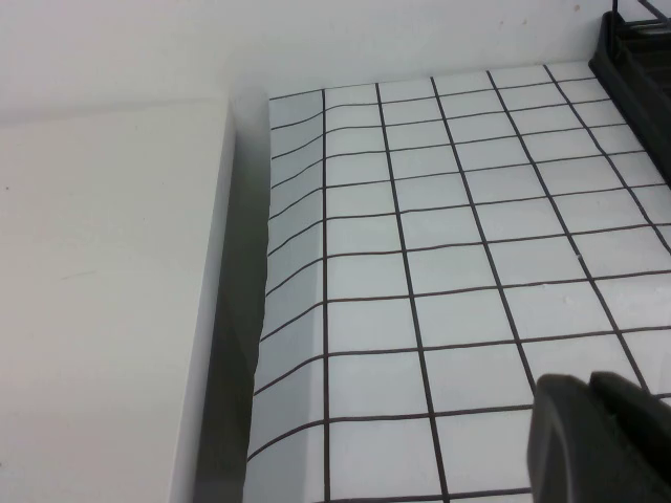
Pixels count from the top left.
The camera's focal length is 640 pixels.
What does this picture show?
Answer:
It shows a white surface marked with a grid of black lines, a plain pale surface to its left with a dark gap beside it, and dark gripper-like parts at the lower right.
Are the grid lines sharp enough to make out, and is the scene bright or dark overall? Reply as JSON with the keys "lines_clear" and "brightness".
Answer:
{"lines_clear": true, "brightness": "bright"}
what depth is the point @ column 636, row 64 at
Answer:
About 51.1 cm
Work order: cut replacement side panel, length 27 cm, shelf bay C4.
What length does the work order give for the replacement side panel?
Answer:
The work order gives a length of 27 cm.
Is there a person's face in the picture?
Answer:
No, there is no face in the picture.
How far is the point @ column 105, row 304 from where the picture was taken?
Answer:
About 40.5 cm
